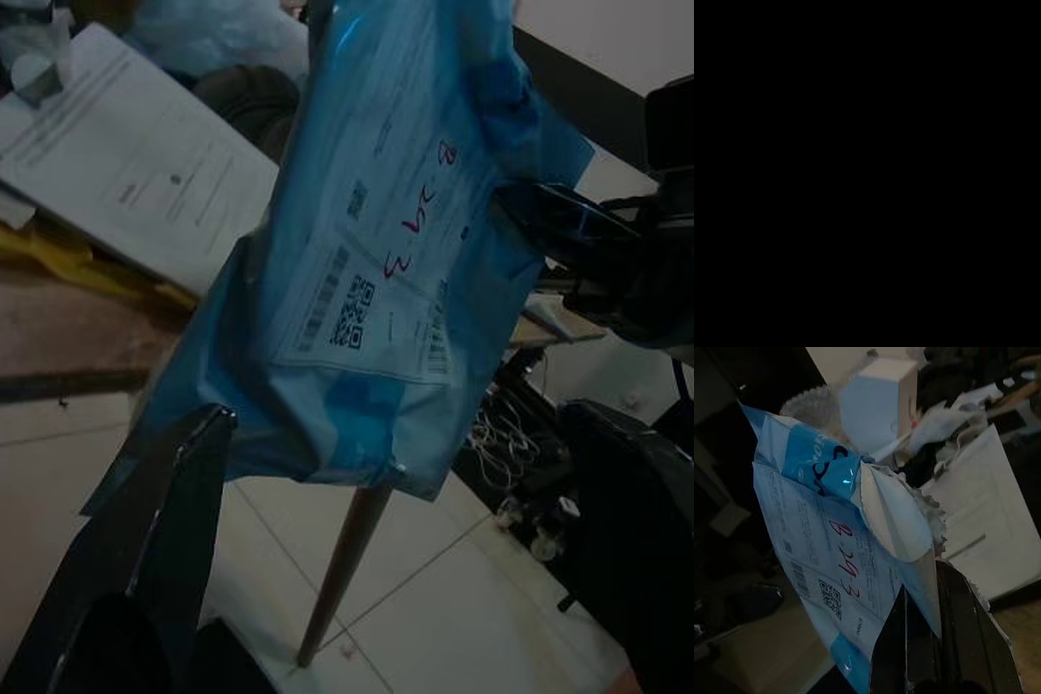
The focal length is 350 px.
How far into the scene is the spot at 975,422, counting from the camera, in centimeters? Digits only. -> 29.2
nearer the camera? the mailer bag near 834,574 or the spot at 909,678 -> spot at 909,678
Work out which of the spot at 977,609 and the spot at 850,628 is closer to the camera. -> spot at 977,609
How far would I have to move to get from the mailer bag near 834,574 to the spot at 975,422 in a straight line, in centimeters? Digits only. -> 20.2
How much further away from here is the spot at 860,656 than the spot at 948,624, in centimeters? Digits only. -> 9.6
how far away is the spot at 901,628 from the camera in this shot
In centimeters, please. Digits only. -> 7.5
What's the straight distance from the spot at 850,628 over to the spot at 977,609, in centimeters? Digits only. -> 9.7
